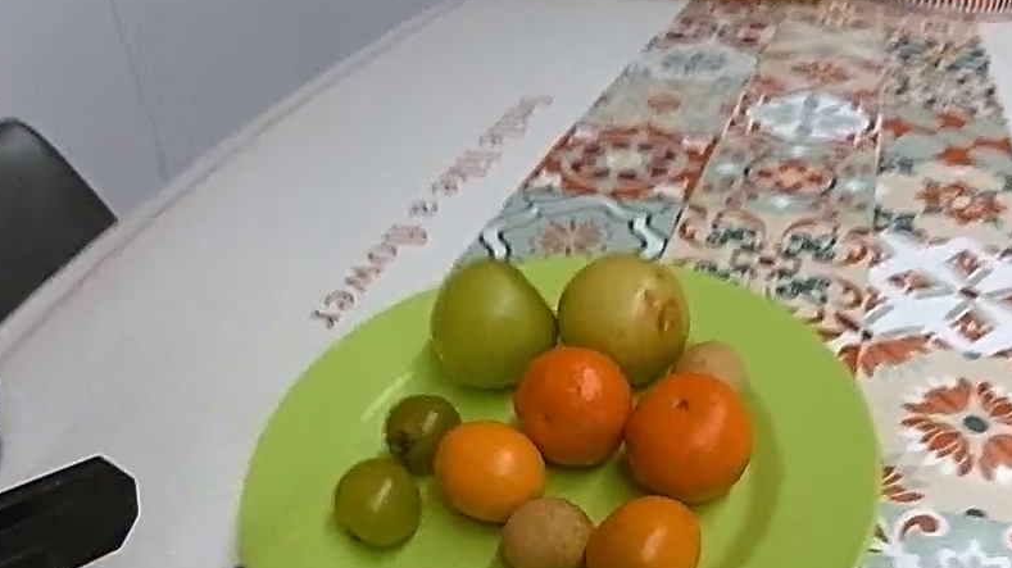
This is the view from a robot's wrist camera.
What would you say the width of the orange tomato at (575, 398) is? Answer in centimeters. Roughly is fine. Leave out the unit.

4

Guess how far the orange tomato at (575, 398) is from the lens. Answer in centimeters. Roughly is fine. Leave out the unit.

25

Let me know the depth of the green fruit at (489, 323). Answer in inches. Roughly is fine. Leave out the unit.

11

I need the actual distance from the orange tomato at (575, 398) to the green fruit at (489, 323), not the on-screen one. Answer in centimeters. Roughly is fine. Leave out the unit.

5

